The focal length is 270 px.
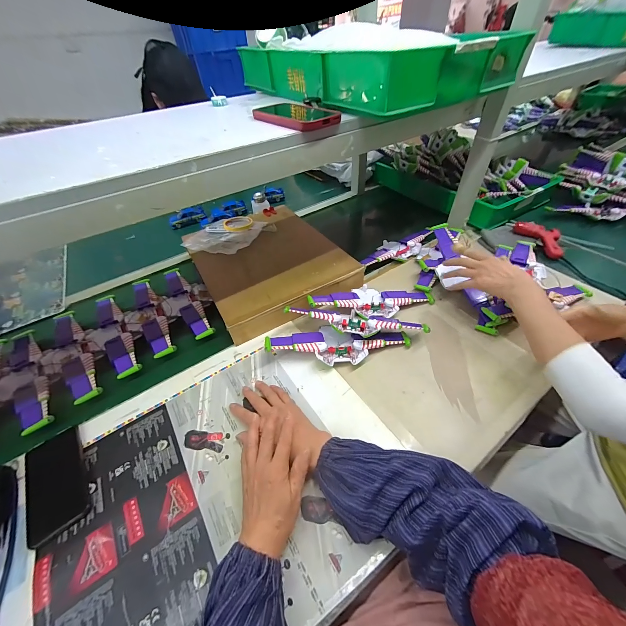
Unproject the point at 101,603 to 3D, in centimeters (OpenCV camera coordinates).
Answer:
(-25.4, 35.0, 32.3)

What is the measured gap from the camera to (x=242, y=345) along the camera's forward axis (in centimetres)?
58.6

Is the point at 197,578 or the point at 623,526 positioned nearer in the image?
the point at 197,578

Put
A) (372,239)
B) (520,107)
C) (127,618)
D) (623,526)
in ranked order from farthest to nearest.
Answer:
(520,107)
(372,239)
(623,526)
(127,618)

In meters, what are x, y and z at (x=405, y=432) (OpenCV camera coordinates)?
(0.152, 0.197, 0.442)

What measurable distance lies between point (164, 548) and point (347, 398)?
331mm

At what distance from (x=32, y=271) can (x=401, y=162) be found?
127.2 centimetres

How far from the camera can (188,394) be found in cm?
51.0

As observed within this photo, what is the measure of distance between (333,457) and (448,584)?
0.539 ft

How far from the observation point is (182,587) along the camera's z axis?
0.328 meters

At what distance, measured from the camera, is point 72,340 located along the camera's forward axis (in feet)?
1.918

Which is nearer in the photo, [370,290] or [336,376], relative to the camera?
[336,376]

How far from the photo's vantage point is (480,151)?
0.650m

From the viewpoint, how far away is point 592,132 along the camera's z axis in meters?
1.255

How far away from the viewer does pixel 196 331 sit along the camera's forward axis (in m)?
0.591

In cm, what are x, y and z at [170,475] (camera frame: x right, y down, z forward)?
(-22.0, 25.1, 41.3)

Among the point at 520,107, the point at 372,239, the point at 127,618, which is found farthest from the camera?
the point at 520,107

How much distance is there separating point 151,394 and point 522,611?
1.886ft

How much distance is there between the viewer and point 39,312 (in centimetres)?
69.8

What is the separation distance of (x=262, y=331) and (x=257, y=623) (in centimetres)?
42.4

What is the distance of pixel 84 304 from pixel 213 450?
60.3cm

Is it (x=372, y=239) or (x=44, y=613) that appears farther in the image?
(x=372, y=239)

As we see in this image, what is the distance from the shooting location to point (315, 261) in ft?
2.220
